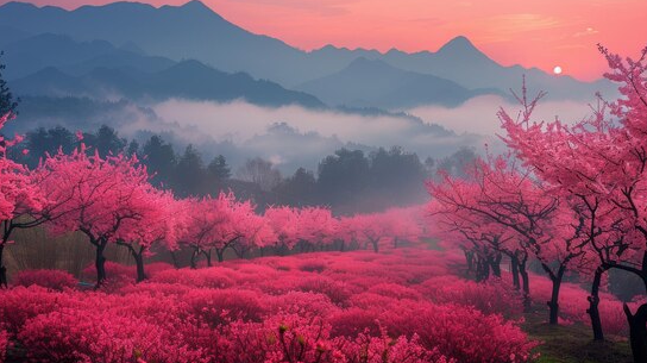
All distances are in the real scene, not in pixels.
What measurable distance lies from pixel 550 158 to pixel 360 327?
247 inches

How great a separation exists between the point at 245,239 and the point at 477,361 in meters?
35.4

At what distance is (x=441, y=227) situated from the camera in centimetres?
3992

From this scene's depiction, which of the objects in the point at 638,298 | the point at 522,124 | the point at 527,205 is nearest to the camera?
the point at 522,124

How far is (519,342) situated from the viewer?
1091 centimetres

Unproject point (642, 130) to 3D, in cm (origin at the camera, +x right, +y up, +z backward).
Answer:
(577, 93, -901)

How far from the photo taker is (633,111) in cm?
923

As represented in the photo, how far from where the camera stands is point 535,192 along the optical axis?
1791 centimetres

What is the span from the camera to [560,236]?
19964 mm

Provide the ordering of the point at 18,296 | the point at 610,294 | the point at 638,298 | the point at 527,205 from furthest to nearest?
the point at 610,294, the point at 638,298, the point at 527,205, the point at 18,296

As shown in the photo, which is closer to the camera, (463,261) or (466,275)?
(466,275)

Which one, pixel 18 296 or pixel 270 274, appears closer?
pixel 18 296

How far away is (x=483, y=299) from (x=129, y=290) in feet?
46.8

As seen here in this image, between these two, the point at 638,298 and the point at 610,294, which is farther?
the point at 610,294

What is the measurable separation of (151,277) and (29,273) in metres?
5.62

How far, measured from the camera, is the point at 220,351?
29.5ft

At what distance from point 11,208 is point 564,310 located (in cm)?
2407

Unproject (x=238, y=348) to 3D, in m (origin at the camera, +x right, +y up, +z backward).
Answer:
(-1.49, -2.91, -8.64)

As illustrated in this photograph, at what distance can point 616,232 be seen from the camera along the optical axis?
52.4ft

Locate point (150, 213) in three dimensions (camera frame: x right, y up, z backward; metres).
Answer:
(-8.14, -1.51, -23.03)

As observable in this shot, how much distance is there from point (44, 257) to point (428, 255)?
40.4 m

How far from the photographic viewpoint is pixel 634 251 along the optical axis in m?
18.2

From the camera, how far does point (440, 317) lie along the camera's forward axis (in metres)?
11.1
